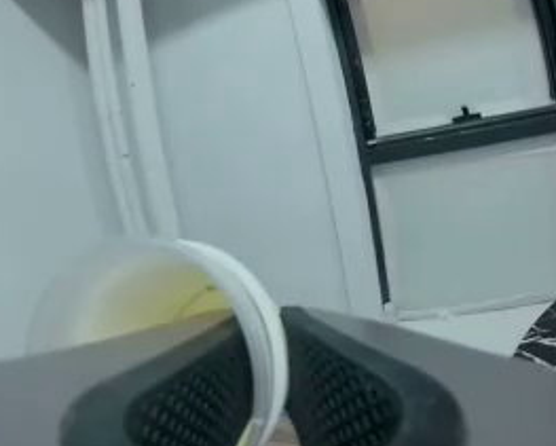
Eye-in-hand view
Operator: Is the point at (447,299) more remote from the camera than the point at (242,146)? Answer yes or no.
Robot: yes
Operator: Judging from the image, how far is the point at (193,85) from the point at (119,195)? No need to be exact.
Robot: 51 cm
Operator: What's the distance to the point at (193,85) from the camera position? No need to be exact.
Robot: 113 cm
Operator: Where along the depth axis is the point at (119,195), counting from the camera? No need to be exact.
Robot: 113 cm
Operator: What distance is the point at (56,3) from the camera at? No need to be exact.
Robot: 106 cm
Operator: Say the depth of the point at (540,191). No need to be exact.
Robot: 113 cm
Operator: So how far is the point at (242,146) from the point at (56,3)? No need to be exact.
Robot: 113 cm
